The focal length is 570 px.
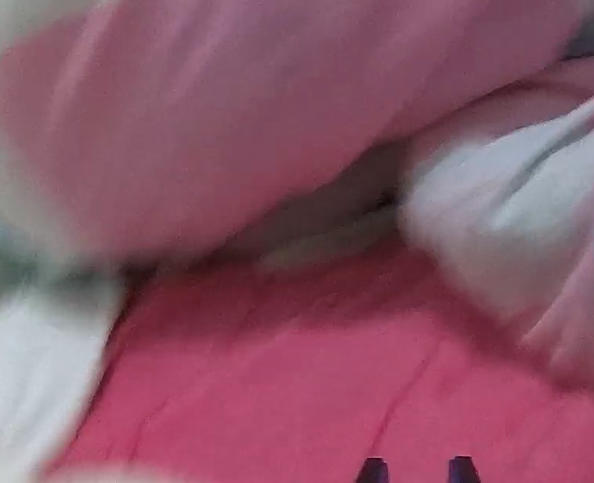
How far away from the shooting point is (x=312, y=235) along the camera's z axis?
11.68 inches

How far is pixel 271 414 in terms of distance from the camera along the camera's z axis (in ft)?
0.676

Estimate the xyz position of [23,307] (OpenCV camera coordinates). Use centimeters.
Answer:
(-15.4, 3.0, 30.0)

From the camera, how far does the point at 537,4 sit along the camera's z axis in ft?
0.599

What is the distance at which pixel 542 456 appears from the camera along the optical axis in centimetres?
16.0

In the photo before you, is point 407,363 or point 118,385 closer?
point 407,363

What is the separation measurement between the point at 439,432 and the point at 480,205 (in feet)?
0.253

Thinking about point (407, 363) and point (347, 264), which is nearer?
point (407, 363)

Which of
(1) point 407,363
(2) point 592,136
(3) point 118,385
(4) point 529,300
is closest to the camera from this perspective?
(2) point 592,136

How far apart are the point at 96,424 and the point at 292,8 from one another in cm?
17.6

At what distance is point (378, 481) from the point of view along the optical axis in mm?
107

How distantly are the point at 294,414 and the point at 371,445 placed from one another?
1.30 inches

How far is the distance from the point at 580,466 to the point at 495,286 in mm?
70

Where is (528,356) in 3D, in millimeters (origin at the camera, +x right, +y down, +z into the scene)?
(82, 40, 195)

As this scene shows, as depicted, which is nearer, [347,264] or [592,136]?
[592,136]

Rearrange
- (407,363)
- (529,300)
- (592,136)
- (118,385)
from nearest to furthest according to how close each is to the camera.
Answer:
(592,136) → (529,300) → (407,363) → (118,385)

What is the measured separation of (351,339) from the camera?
228mm

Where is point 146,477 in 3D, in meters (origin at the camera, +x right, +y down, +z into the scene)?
(-0.057, 0.081, 0.193)

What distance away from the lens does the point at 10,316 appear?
29.7 centimetres

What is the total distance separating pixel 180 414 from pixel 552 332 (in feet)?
0.462

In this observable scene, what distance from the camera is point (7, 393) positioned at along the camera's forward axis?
23.5 centimetres

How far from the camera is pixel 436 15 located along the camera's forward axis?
0.636 ft

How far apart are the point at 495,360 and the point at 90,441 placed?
161 mm
